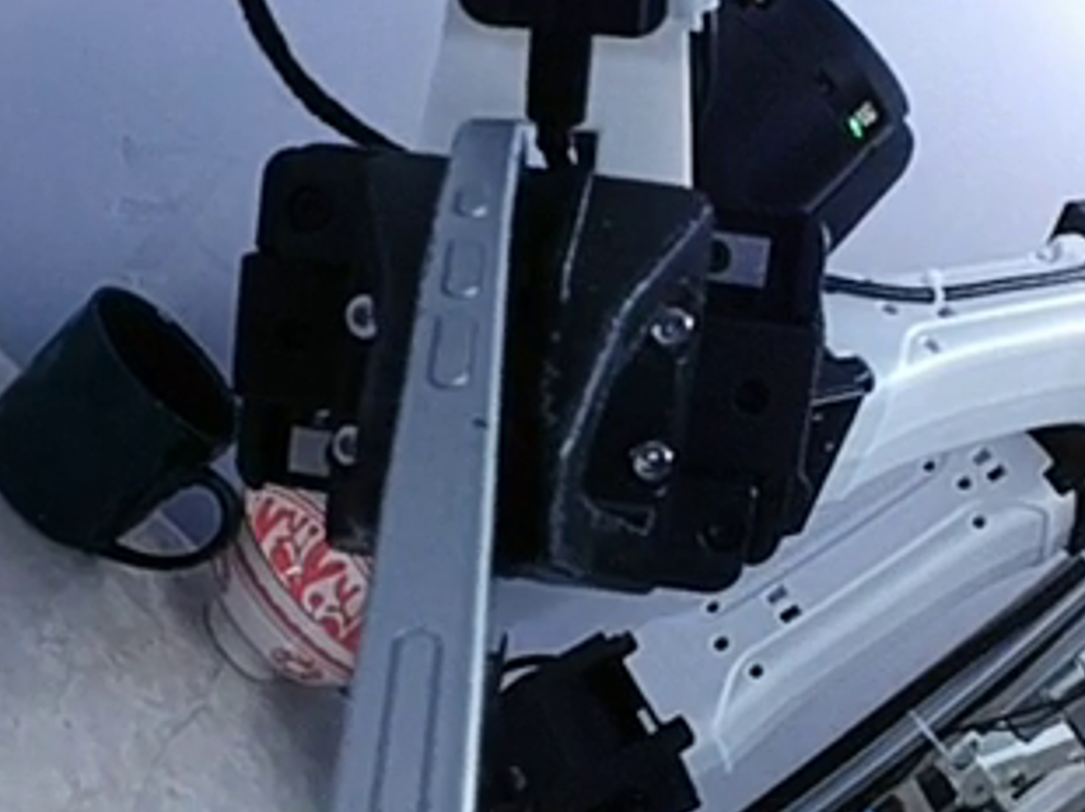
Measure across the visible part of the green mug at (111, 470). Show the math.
Physical span: about 10.8 cm
Edges: (49, 537), (212, 363)
Span in pixels = sqrt((212 - 49)^2 + (537 - 363)^2) = 238 px
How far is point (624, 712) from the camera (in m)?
0.471
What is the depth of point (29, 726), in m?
0.412
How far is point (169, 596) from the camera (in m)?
0.564
